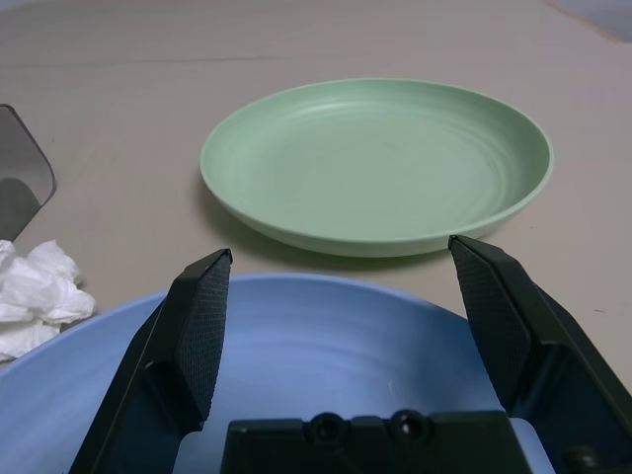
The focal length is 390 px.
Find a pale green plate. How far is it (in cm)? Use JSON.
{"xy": [374, 163], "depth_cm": 24.4}
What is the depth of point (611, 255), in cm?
18.2
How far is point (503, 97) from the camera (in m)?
0.33
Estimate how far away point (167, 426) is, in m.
0.08
